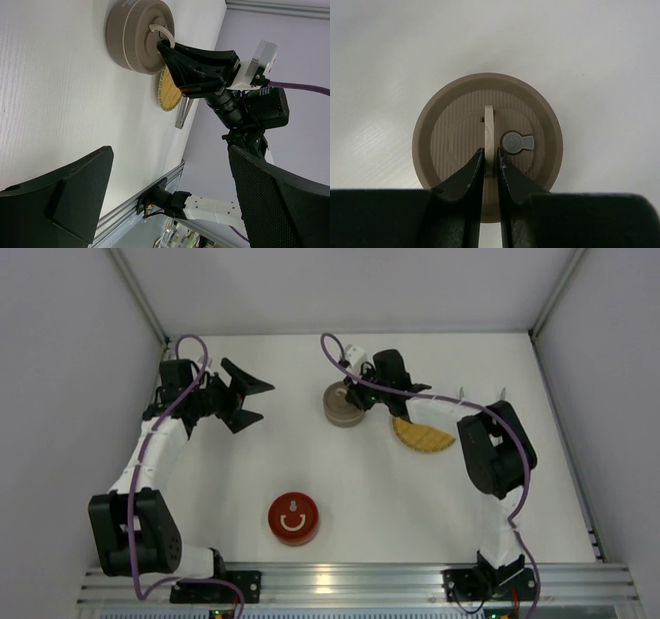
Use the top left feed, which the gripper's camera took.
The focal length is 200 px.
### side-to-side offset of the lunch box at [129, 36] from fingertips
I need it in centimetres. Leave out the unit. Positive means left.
+5.9

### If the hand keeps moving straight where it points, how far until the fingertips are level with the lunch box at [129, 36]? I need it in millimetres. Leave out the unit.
204

